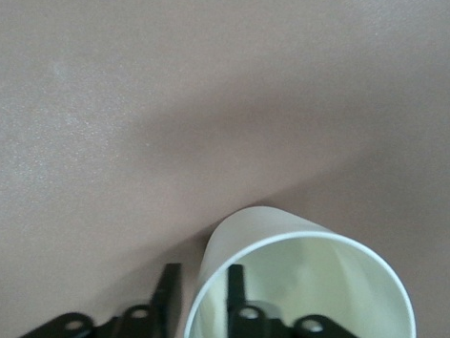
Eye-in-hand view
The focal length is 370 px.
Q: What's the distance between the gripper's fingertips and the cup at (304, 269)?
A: Measured from the fingertips, the cup at (304, 269) is 0.060 m away.
